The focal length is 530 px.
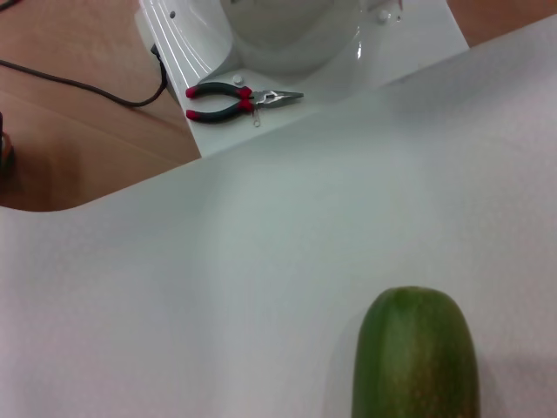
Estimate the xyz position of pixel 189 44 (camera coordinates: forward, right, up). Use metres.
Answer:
(0.735, -0.132, 0.230)

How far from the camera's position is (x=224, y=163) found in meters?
0.213

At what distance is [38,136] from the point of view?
3.293 ft

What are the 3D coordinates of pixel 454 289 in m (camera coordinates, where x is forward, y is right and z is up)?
(0.206, 0.066, -0.031)

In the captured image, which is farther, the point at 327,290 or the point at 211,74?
the point at 211,74

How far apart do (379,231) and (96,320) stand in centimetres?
11.8

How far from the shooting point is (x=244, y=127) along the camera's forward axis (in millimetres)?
724

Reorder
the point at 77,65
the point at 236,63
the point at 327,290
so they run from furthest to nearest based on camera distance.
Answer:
the point at 77,65
the point at 236,63
the point at 327,290

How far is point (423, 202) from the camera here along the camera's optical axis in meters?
0.209

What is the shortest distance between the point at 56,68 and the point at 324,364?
983mm

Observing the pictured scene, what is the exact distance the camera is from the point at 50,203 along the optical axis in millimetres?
987

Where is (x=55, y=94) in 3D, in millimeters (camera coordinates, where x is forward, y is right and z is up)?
(1007, -433, 220)

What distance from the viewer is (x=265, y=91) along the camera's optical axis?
71.6 centimetres

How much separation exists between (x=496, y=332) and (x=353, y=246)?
63 mm

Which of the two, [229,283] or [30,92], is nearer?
[229,283]

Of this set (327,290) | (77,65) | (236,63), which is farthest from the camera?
(77,65)

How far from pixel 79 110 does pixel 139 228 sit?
34.45 inches

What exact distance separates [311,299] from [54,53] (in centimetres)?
98.3

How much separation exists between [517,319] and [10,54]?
1.081 metres

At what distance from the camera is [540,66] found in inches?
8.27

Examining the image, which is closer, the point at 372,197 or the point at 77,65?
the point at 372,197

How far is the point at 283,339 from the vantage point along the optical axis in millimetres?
207

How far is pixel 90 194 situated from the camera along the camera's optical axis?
98.0 cm
